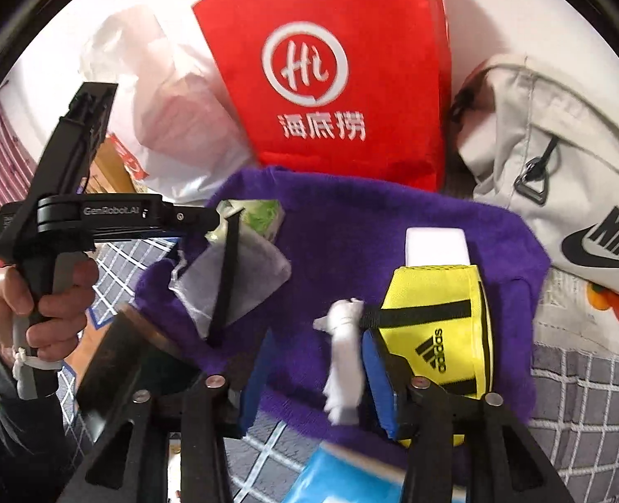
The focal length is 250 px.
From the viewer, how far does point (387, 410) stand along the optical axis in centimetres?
6.6

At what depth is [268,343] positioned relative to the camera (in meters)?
0.102

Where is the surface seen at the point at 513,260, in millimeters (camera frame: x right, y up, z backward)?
(161, -4, -154)

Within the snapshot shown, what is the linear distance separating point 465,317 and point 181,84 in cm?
39.2

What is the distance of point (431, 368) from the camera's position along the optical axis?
12.0 cm

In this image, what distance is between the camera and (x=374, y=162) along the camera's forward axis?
0.757 ft

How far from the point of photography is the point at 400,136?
7.76 inches

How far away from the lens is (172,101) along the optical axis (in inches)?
9.61

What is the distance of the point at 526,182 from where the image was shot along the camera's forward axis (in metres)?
0.150

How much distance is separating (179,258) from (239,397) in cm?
22.3

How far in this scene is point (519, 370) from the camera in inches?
4.18

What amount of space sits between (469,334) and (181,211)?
0.672 ft

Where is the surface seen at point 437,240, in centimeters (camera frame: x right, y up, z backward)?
(9.9, 1.0, -18.1)

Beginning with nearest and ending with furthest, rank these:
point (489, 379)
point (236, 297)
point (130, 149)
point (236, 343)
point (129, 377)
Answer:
point (489, 379)
point (129, 377)
point (236, 343)
point (236, 297)
point (130, 149)

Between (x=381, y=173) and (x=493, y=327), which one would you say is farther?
(x=381, y=173)

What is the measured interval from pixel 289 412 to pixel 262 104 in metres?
0.280

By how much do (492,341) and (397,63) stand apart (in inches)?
8.27

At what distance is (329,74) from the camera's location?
0.588ft

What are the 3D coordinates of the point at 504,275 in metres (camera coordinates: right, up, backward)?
(0.153, -0.016, -0.156)

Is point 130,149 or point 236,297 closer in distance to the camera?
point 236,297

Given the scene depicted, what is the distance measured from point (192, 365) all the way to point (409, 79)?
29.0cm

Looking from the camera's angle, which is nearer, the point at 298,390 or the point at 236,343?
the point at 298,390

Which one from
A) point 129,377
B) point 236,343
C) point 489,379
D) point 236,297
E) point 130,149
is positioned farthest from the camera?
point 130,149
